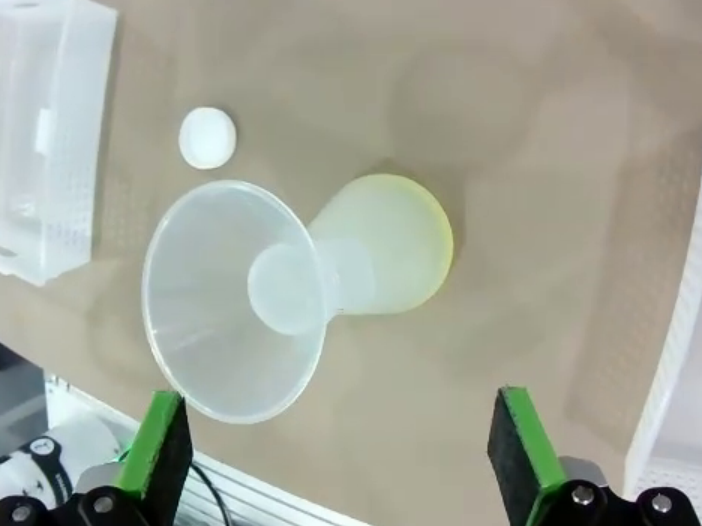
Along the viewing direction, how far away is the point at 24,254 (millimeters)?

~522 mm

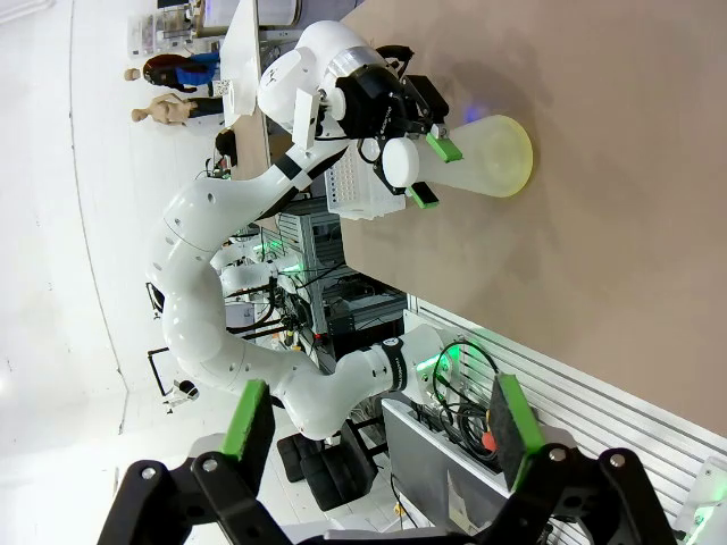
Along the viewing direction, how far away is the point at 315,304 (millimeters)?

~1926 mm

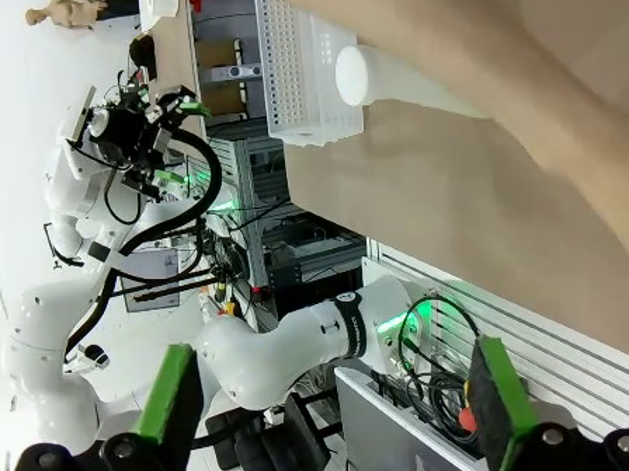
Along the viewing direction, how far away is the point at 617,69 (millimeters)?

~356 mm

